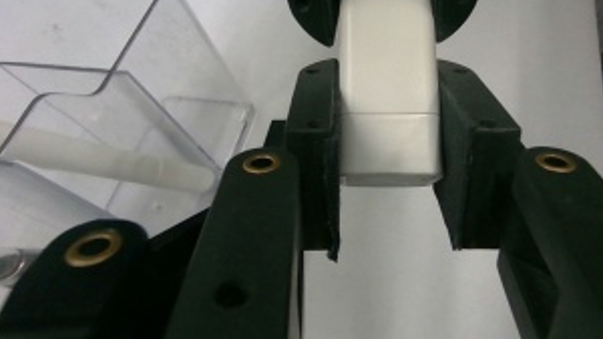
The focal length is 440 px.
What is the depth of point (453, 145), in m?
0.07
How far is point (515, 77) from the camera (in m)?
0.21
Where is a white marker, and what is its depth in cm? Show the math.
Location: (388, 77)
Edges: (336, 32), (432, 29)
Apparent size = √((432 - 336)² + (32 - 29)²) = 96 px
True size ≈ 1.8 cm
Distance from the camera = focal length · true size / apparent size = 440 · 1.8 / 96 = 8.2 cm
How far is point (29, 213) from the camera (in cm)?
11.3
